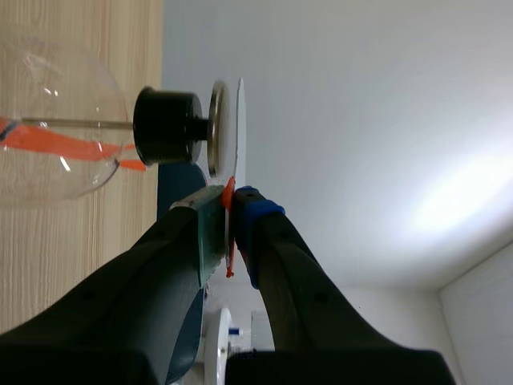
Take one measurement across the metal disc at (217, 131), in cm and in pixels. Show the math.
Physical size ≈ 4.3 cm
Endpoints: (215, 177), (220, 81)
Apparent size = √((220 - 215)² + (177 - 81)²) = 96 px
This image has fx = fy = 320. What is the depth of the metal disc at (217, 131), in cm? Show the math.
Distance = focal length · physical size / apparent size = 320 · 4.3 / 96 = 14.3 cm
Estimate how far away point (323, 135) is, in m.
1.326
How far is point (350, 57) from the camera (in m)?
1.047
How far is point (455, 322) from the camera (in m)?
2.398
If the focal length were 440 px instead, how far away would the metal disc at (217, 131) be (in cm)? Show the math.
Distance = focal length · physical size / apparent size = 440 · 4.3 / 96 = 19.7 cm
